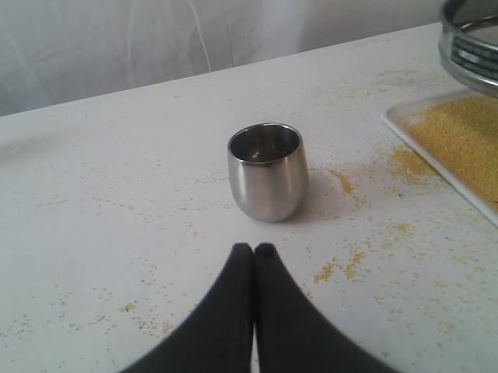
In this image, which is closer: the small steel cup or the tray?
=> small steel cup
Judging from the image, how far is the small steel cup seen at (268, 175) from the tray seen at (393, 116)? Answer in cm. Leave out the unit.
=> 24.8
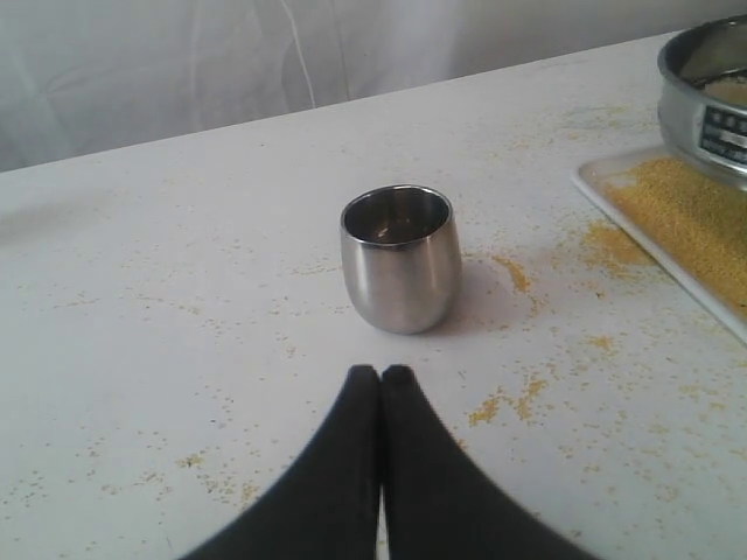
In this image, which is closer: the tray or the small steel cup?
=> small steel cup
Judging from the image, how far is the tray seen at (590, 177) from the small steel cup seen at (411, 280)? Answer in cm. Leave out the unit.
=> 24.1
